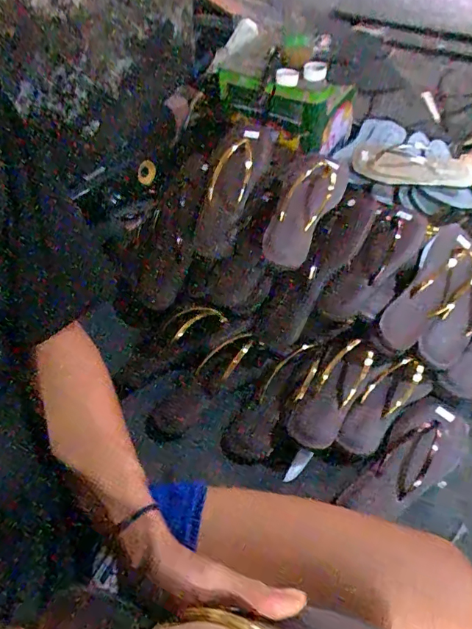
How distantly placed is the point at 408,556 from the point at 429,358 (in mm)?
345

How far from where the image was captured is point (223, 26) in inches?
46.56

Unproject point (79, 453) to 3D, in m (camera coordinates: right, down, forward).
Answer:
(-0.128, 0.114, 0.367)

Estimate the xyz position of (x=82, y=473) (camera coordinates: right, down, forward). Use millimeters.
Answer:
(-123, 128, 361)

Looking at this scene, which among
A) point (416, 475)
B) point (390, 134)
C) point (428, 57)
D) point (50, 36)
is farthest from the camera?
point (428, 57)

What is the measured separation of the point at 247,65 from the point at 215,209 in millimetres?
395

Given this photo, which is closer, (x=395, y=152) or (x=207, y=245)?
(x=207, y=245)

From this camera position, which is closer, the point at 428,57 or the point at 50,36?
the point at 50,36

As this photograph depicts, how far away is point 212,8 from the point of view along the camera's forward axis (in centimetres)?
119.4

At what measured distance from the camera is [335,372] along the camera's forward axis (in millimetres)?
649

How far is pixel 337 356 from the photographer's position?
653 mm

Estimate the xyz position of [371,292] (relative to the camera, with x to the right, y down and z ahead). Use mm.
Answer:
(198, -33, 657)

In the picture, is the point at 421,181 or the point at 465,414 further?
the point at 421,181

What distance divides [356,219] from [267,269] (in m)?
0.151

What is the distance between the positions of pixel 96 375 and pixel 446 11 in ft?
7.242

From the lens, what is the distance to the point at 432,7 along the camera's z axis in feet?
6.650

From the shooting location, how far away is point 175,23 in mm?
1111

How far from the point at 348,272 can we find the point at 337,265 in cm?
1.8

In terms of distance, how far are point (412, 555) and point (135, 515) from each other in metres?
0.222

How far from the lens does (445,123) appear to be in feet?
4.645

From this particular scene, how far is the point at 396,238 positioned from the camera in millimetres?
664

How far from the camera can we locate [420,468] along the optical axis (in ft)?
1.922

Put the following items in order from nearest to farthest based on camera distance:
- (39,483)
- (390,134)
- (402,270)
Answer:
(39,483) < (402,270) < (390,134)
